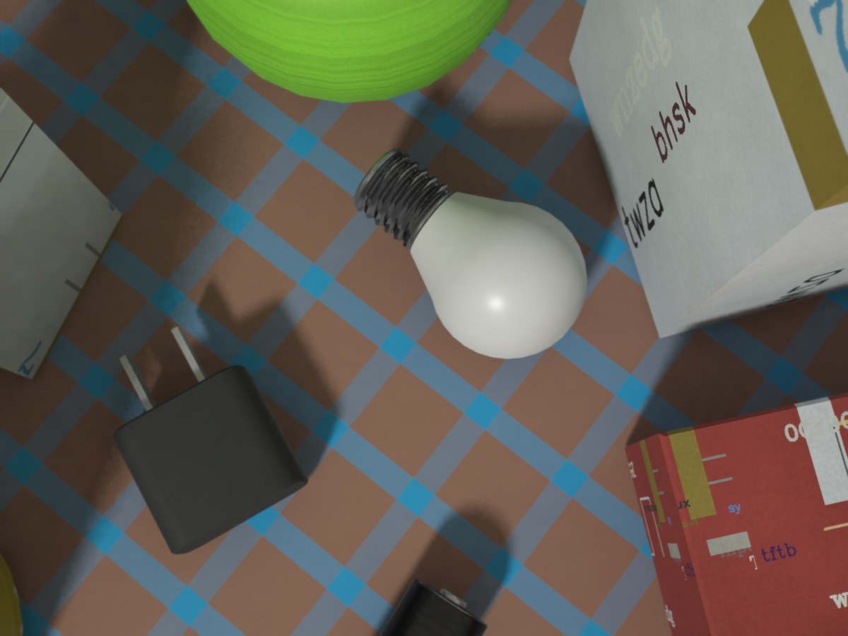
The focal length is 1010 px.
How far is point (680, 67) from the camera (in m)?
0.18
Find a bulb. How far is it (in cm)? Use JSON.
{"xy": [480, 258], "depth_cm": 20.4}
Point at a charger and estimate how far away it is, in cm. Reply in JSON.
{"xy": [206, 454], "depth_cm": 21.0}
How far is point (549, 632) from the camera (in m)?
0.22
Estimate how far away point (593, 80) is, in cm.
23.1
